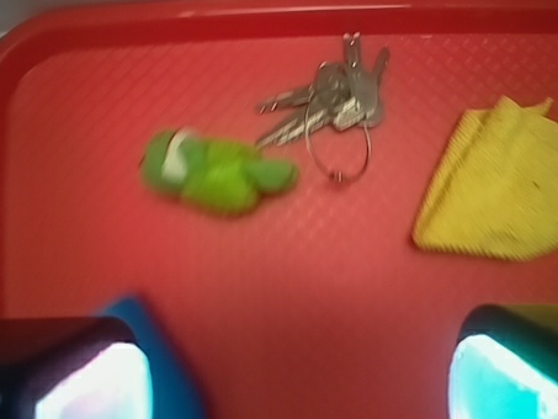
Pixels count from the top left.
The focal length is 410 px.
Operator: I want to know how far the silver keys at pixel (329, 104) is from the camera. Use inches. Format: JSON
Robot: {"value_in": 9}
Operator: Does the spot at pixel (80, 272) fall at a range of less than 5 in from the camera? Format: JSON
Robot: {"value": false}
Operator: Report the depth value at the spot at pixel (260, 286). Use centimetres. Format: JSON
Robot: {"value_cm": 23}
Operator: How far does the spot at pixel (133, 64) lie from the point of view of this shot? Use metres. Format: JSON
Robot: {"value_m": 0.24}
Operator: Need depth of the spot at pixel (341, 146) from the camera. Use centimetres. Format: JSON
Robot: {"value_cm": 23}
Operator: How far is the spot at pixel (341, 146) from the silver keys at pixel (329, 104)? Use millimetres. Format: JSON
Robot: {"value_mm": 25}
